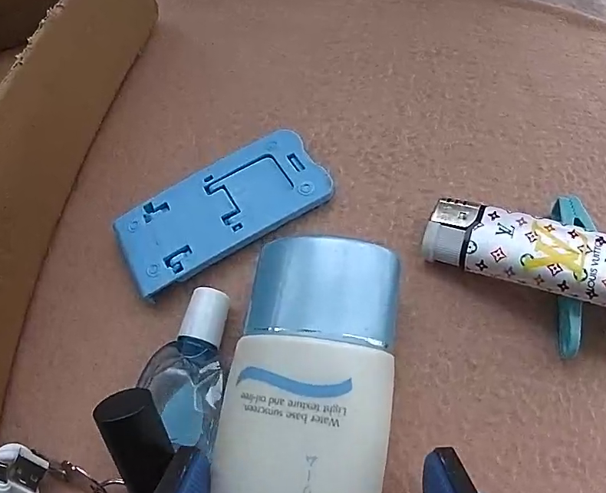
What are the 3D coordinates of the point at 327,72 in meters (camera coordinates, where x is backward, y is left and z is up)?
(-0.200, -0.010, 0.077)

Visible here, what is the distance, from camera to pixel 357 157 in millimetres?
177

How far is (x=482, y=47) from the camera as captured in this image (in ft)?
0.65

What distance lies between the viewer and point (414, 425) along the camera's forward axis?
0.13 m

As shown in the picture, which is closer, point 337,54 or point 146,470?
point 146,470

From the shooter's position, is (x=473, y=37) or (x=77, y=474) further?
(x=473, y=37)

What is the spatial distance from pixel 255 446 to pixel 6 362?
11.0 cm

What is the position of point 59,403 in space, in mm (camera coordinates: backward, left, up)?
(-150, 90, -54)

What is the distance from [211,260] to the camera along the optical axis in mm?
160

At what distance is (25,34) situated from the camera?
248mm

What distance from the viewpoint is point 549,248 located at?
130mm

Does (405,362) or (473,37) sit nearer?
(405,362)

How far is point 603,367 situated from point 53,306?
202 mm

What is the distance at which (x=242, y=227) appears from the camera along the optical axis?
0.540 feet

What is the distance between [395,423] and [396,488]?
0.02 meters

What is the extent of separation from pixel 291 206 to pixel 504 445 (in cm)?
10.5

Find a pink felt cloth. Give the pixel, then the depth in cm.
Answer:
(580,71), 18.8 cm

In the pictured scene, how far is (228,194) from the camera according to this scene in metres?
0.17
